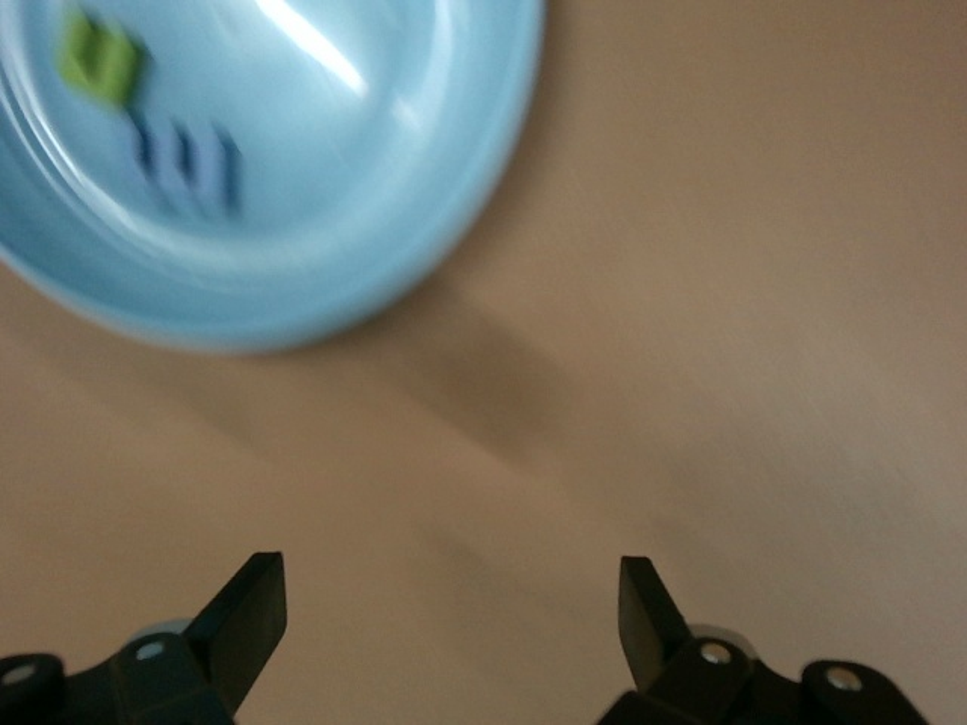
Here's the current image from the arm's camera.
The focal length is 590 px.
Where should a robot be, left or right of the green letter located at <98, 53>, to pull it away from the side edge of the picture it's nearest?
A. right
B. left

A.

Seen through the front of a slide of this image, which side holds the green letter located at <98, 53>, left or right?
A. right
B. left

B.

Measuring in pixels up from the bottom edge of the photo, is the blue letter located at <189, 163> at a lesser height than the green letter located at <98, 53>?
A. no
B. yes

B.

